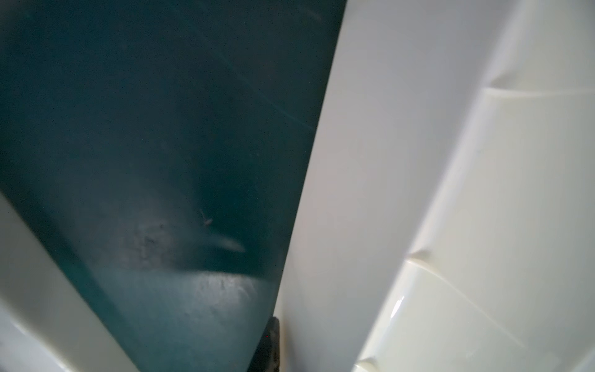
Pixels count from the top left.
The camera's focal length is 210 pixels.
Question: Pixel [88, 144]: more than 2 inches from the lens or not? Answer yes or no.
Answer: Yes.

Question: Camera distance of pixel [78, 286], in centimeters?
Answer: 8.2 centimeters, roughly.

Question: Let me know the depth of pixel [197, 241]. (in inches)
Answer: Around 3.5 inches.

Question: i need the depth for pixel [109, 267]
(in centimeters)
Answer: 8.2 centimeters or so.

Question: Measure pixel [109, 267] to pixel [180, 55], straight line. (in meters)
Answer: 0.079 meters or so.

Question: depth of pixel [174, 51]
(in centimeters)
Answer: Its depth is about 6.4 centimeters.

